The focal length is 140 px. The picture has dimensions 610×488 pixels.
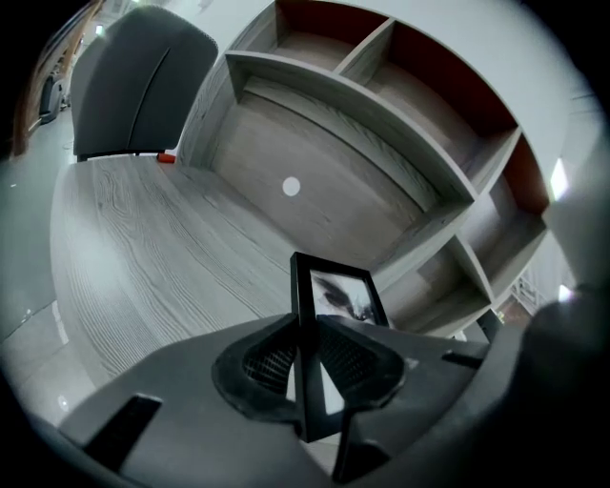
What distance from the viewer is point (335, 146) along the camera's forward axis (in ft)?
0.971

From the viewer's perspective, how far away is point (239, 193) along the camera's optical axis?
412 mm

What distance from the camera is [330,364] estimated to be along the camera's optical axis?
8.5 cm

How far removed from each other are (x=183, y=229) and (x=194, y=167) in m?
0.301

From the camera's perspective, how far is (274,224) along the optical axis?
1.314 ft

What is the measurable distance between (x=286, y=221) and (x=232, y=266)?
0.218 metres

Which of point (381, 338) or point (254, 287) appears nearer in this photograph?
point (381, 338)

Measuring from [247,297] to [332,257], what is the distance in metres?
0.259

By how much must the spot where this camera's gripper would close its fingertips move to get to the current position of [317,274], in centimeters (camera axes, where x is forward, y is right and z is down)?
(2.7, 0.5, -2.4)

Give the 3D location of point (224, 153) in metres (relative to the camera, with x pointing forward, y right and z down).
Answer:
(0.385, -0.257, -0.292)

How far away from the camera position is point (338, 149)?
0.296 m

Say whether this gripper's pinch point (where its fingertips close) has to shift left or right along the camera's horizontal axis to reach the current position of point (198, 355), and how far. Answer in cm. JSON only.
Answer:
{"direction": "left", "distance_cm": 5.2}

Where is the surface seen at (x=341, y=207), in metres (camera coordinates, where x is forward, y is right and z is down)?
(0.344, 0.092, -0.092)

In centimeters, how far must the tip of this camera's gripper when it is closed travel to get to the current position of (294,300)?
2.0

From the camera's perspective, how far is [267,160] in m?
0.356

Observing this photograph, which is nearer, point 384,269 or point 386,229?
point 384,269

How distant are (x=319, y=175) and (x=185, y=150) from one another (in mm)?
394

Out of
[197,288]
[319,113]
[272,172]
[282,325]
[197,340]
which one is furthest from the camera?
[272,172]

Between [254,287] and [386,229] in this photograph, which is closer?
[254,287]

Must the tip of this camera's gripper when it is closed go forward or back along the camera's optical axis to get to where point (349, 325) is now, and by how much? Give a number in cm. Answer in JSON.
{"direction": "back", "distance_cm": 2.9}

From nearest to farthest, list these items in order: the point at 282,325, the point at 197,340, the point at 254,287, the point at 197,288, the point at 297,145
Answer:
1. the point at 197,340
2. the point at 282,325
3. the point at 197,288
4. the point at 254,287
5. the point at 297,145

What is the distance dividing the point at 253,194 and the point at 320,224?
0.725 ft

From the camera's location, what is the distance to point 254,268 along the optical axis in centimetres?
25.0

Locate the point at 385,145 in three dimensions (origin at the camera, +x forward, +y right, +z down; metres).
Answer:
(0.247, 0.172, -0.211)

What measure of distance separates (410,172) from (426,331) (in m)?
0.421

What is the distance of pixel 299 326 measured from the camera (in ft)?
0.346

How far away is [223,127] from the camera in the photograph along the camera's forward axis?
13.37 inches
